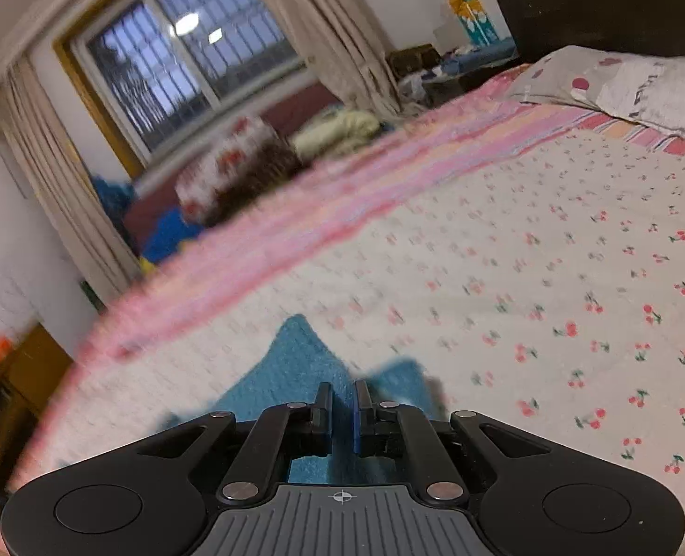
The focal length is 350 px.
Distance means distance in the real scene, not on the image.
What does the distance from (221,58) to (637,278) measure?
2.368m

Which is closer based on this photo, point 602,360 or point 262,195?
point 602,360

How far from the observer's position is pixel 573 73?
1.624ft

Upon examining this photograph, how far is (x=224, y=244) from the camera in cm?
85.9

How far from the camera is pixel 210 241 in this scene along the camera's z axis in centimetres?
100.2

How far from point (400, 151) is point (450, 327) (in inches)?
21.57

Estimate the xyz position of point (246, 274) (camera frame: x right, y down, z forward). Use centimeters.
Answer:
(-15.9, -0.6, 56.7)

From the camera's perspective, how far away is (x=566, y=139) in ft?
1.381

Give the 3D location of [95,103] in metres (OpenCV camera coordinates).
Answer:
(-1.643, -1.205, 1.686)

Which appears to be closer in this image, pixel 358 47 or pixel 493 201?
pixel 493 201

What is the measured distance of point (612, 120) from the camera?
0.402 m

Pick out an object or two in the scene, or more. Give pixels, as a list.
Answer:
- pillow (623, 89)

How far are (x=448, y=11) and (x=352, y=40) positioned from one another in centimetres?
53.7

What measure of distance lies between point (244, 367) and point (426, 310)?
199 millimetres

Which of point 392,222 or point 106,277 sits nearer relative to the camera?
point 392,222

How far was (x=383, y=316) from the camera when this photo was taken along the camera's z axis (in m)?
0.305

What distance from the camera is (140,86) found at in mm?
1815

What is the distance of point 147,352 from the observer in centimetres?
53.3
